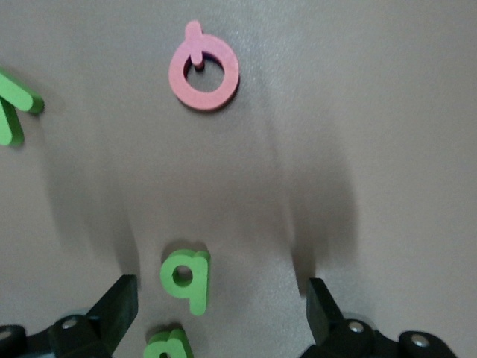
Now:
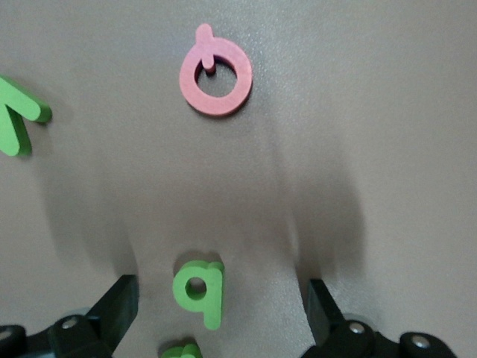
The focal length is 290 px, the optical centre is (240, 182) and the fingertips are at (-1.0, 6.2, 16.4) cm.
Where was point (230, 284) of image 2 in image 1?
[216, 272]
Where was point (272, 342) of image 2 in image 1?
[255, 328]
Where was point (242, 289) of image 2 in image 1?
[227, 277]
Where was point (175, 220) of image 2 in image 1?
[163, 210]
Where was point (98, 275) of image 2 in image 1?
[96, 264]
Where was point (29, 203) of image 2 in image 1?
[22, 192]
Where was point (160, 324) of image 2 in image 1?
[148, 310]
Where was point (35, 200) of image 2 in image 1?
[28, 189]
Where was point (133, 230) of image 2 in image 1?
[122, 219]
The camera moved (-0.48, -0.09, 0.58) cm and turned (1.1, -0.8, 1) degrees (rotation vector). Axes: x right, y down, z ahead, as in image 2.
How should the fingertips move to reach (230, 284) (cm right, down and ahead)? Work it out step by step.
Same point in image 1: (216, 272)
Lens distortion: small
Corrected for the turn = (216, 272) rotated by (-1.1, 0.8, -1) degrees = (222, 278)
Shift in x = 222 − 230 = -8 px, too small to triangulate
Depth ≈ 14.8 cm
Right of the camera = (x − centre x) × depth / focal length = (230 − 240) × 14.8 / 290 = -0.5 cm
Down from the camera = (y − centre y) × depth / focal length = (284 − 182) × 14.8 / 290 = 5.2 cm
From the fingertips = (right, down, depth) − fingertips = (-0.5, 5.2, 14.8) − (-1.0, 6.2, 16.4) = (0.5, -1.0, -1.6) cm
Between the fingers? maybe
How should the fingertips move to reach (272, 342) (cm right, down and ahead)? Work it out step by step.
Same point in image 1: (255, 328)
Lens distortion: small
Corrected for the turn = (255, 328) rotated by (-1.1, 0.8, -1) degrees = (262, 335)
Shift in x = 262 − 272 = -10 px
Pixels from centre = 262 − 240 = 22 px
Depth = (focal length × move right − pixels from centre × move ahead) / shift = (290 × (-0.48) − 22 × 0.58) / (-10) = (-139.2 − 12.76) / (-10) = -151.96 / (-10) = 15.2 cm
Right of the camera = (x − centre x) × depth / focal length = (272 − 240) × 15.2 / 290 = 1.7 cm
Down from the camera = (y − centre y) × depth / focal length = (342 − 182) × 15.2 / 290 = 8.4 cm
From the fingertips = (right, down, depth) − fingertips = (1.7, 8.4, 15.2) − (-1.0, 6.2, 16.4) = (2.7, 2.2, -1.2) cm
Between the fingers? no
